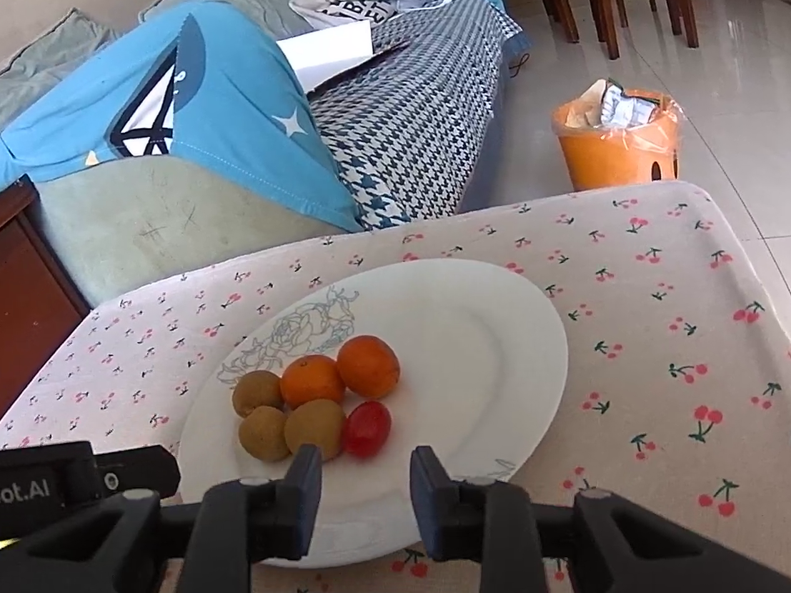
Question: Tell me how far into the scene the tomato sits, measured from the camera.
a) 711 mm
b) 130 mm
c) 229 mm
d) 404 mm
Answer: c) 229 mm

Question: Am I right that the tomato is wider than 10 mm?
a) Yes
b) No
Answer: a) Yes

Question: What's the straight distance from the tomato at (368,428) over to the plate at (482,339)?
a) 78 mm
b) 43 mm
Answer: a) 78 mm

